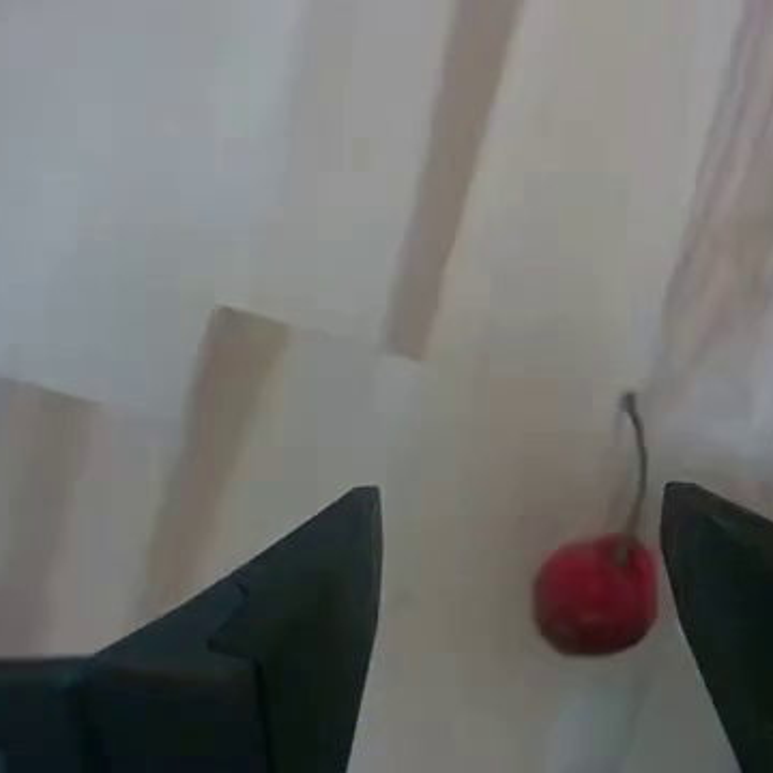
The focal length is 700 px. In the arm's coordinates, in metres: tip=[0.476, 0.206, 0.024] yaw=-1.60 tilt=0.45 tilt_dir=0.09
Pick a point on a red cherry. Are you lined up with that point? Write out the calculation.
Red cherry: at (595, 582)
Going straight down, the gripper lands at: (520, 496)
Offset right in the picture ≈ 0.013 m
Offset up in the picture ≈ -0.015 m
Picture right, in the arm's axes = (cos(yaw), sin(yaw)) = (cos(-1.60), sin(-1.60)) = (-0.029, -1.000)
Picture up, in the arm's axes = (-sin(yaw), cos(yaw)) = (1.000, -0.029)
Move = offset right * picture right + offset up * picture up = 0.013 * (-0.029, -1.000) + (-0.015) * (1.000, -0.029) = (-0.015, -0.013) m
New position = tip + move = (0.476, 0.206) + (-0.015, -0.013) = (0.461, 0.193) m
Length of the move = sqrt((-0.015)^2 + (-0.013)^2) = 0.01985 m
Lined up (within 0.02 m)? 0.01985 < 0.02, so yes
